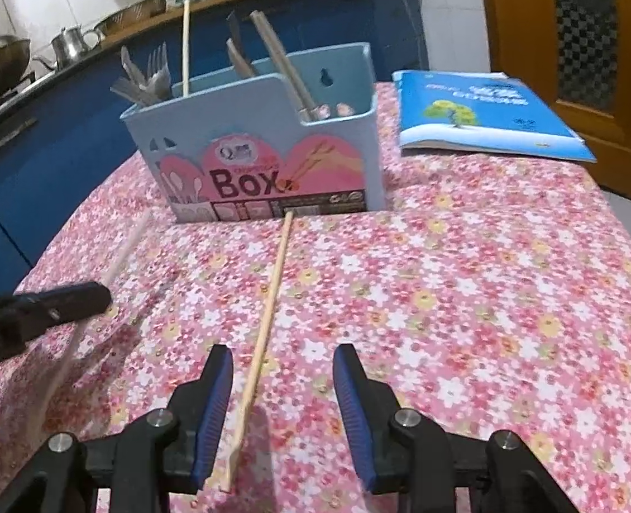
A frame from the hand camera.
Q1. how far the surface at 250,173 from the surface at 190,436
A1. 19.3 cm.

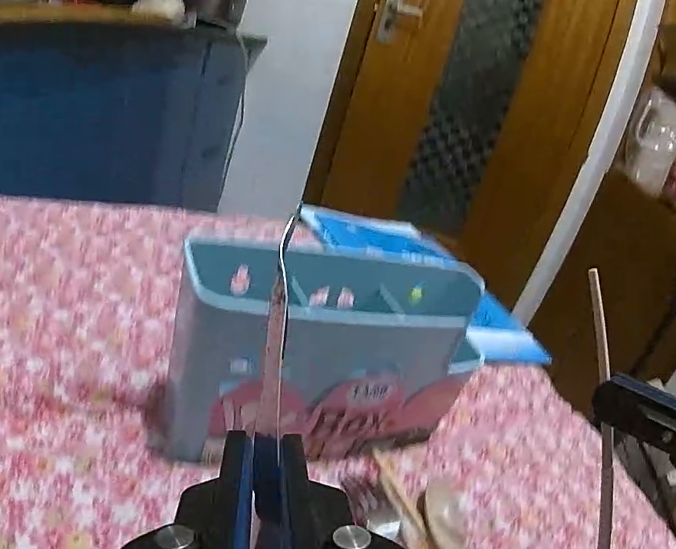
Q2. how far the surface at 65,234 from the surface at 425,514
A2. 39.2 cm.

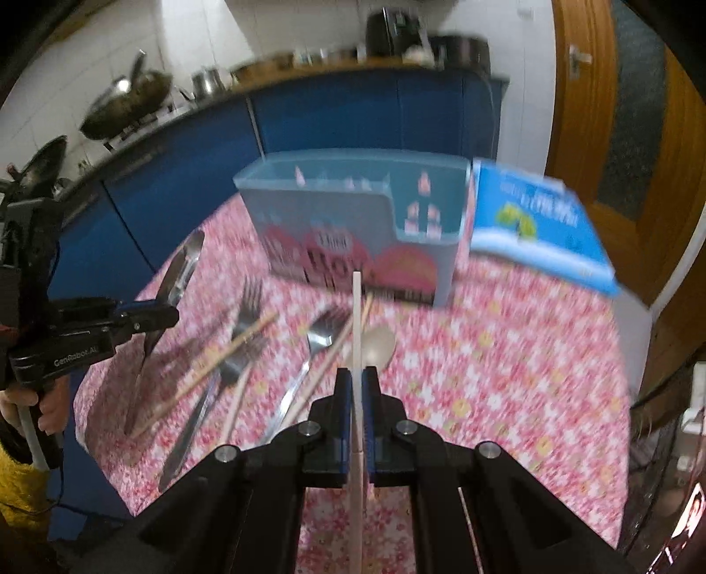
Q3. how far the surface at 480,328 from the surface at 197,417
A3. 23.7 cm.

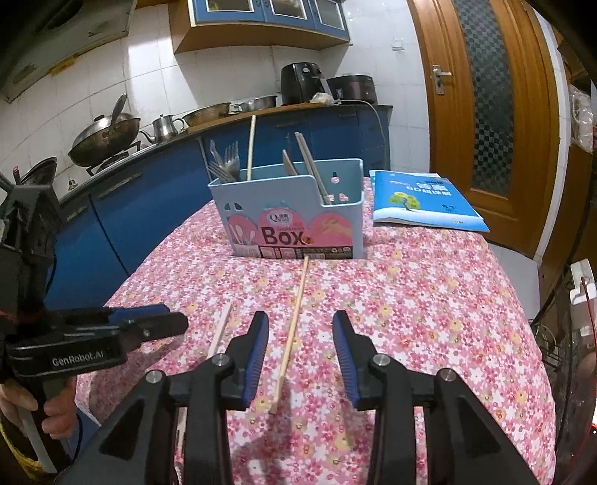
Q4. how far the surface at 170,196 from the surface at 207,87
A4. 79.0 cm.

